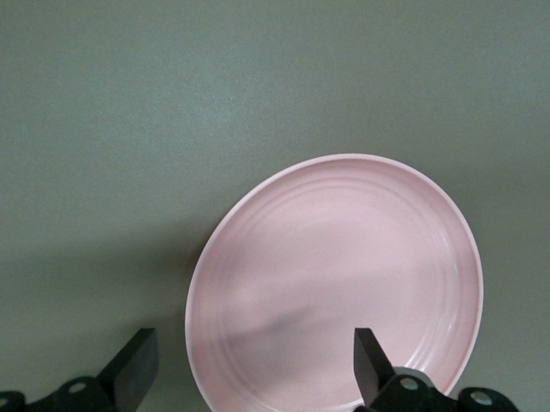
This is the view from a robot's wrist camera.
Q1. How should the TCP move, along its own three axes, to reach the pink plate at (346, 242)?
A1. Right: 2.2 inches; up: 1.4 inches; forward: 2.5 inches

